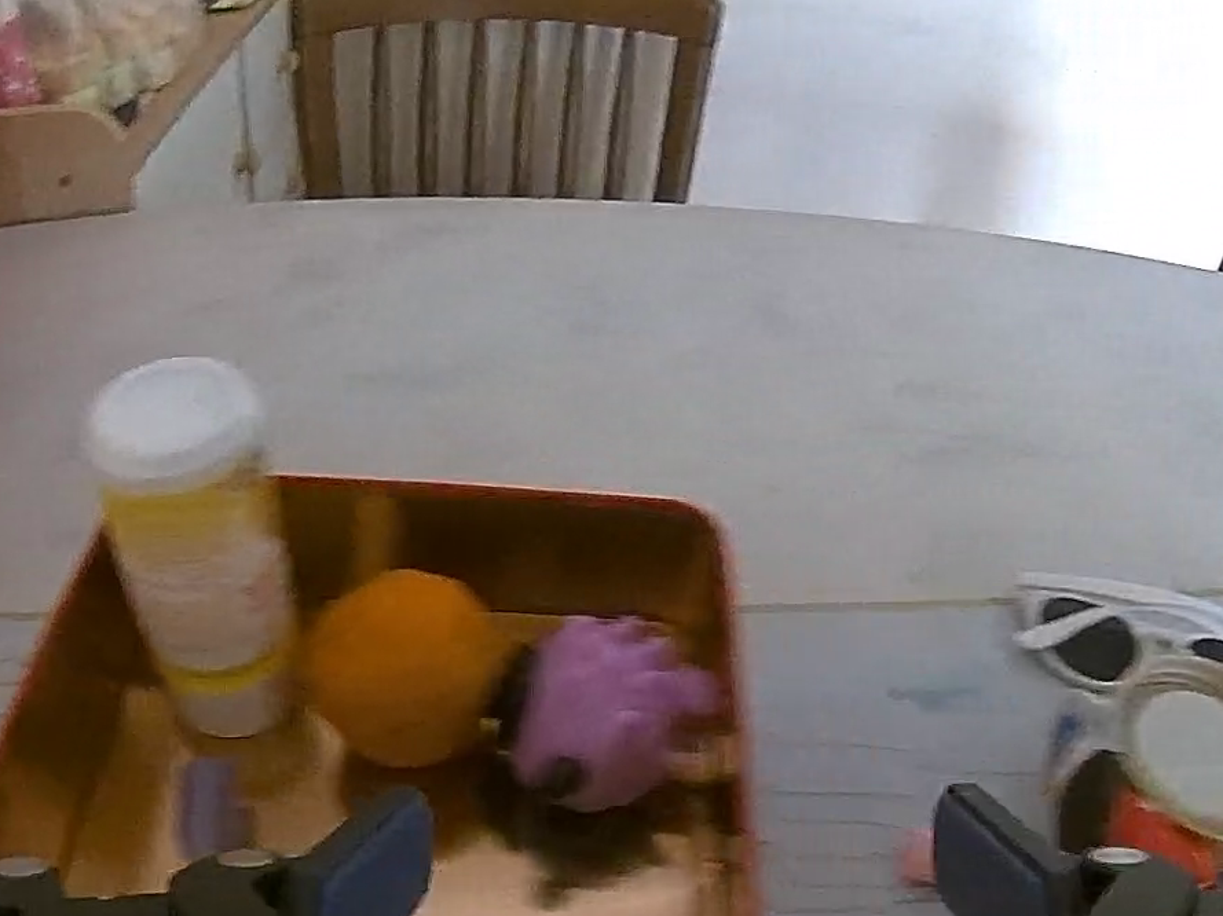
If things can only be pushed leftward in the camera's view, which of the purple spiky toy or the tape roll should be pushed to widen the gap between them? The purple spiky toy.
If this photo were rotated 180 degrees, which would then sit nearer the top edge, the purple spiky toy or the white-capped yellow bottle at (187,549)? The purple spiky toy.
Reading the picture like a line of English text, which of the purple spiky toy or the tape roll would you reach first? The purple spiky toy.
If each object's y is its pixel distance from the top edge of the image, which is nearer zero, the purple spiky toy or the white-capped yellow bottle at (187,549)? The white-capped yellow bottle.
With sorted(objs, key=lambda o: o.x), would the white-capped yellow bottle at (187,549) appear after or before a detection at the image's centre column? Before.
